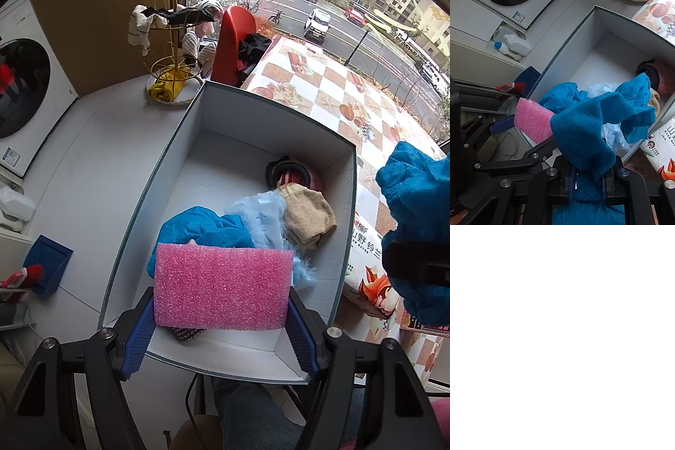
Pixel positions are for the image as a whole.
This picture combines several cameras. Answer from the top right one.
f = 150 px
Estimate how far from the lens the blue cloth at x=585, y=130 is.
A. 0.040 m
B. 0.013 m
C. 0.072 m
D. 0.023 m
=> C
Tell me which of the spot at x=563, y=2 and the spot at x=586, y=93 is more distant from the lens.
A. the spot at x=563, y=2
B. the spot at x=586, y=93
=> A
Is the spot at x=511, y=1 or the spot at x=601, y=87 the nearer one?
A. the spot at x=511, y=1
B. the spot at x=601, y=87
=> B
